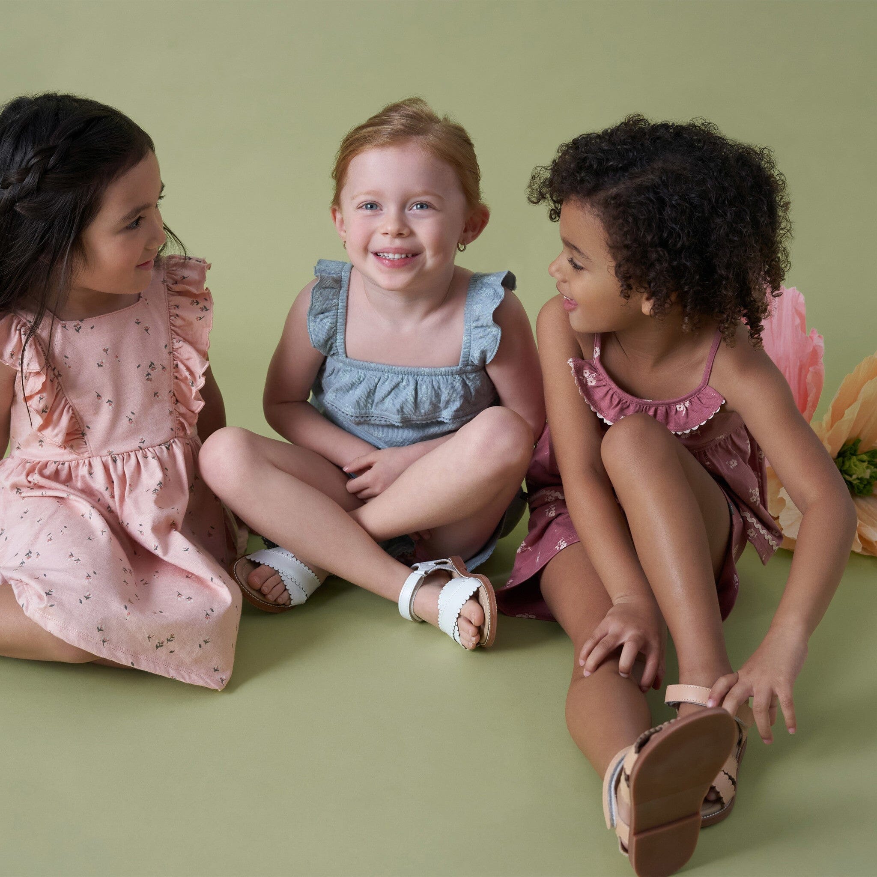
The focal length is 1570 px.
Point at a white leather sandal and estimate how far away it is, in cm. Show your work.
Pixel: (452, 597)
Edges: (408, 577), (496, 617)
Size in the image = √((496 - 408)² + (617 - 577)²) = 97 px
Real size ≈ 9.8 cm
Depth = focal length · real size / size in the image = 1570 · 9.8 / 97 = 158.6 cm
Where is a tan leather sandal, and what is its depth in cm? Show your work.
Pixel: (732, 760)
Edges: (701, 685), (729, 815)
Size in the image = √((729 - 701)² + (815 - 685)²) = 133 px
Real size ≈ 11.4 cm
Depth = focal length · real size / size in the image = 1570 · 11.4 / 133 = 134.6 cm
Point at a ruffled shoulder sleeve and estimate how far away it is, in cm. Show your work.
Pixel: (189, 332)
Edges: (187, 257), (190, 434)
Size in the image = √((190 - 187)² + (434 - 257)²) = 177 px
Real size ≈ 18.8 cm
Depth = focal length · real size / size in the image = 1570 · 18.8 / 177 = 166.8 cm
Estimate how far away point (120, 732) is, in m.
1.45
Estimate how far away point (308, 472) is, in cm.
168.8
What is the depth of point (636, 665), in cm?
145.9
